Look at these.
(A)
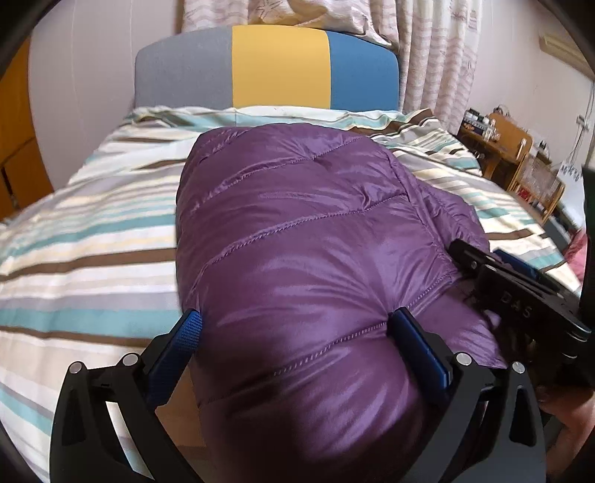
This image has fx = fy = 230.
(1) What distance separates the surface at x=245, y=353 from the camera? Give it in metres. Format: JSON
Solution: {"answer_m": 0.084}
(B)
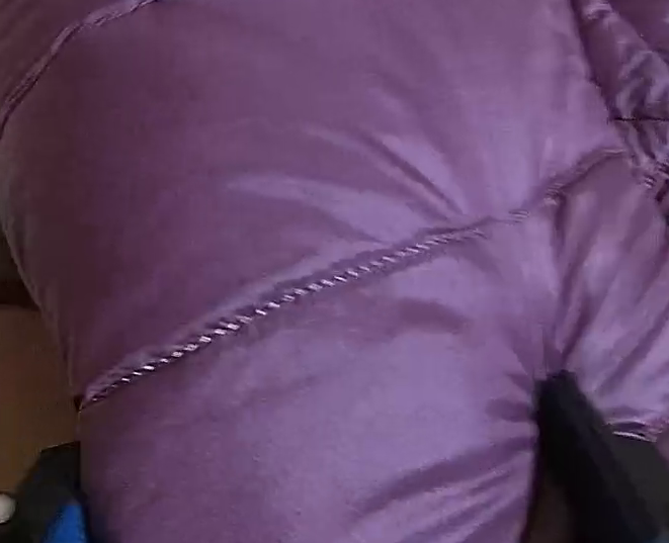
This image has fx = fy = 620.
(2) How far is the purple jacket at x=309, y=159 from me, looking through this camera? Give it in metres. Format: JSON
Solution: {"answer_m": 0.095}
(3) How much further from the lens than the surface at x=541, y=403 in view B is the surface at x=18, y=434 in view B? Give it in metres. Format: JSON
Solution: {"answer_m": 0.022}
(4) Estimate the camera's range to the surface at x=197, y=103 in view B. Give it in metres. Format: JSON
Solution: {"answer_m": 0.097}
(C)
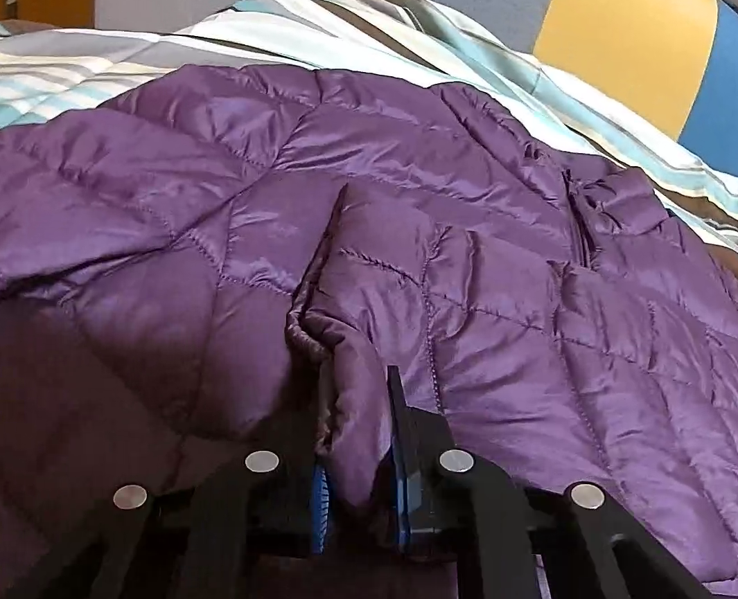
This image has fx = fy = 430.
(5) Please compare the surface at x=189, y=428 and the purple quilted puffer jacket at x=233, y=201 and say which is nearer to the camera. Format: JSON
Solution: {"answer": "surface at x=189, y=428"}
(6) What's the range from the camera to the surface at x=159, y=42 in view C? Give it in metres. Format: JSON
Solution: {"answer_m": 0.276}
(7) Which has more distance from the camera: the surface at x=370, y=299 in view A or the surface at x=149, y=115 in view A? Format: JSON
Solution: {"answer": "surface at x=149, y=115 in view A"}
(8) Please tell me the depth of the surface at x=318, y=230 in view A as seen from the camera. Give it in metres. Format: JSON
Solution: {"answer_m": 0.117}
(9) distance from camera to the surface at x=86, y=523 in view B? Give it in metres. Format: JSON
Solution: {"answer_m": 0.086}
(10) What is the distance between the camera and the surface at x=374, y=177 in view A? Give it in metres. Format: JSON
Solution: {"answer_m": 0.157}
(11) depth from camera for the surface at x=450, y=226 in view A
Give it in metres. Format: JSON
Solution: {"answer_m": 0.164}
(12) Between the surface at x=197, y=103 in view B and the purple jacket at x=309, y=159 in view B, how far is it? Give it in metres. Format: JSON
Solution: {"answer_m": 0.021}
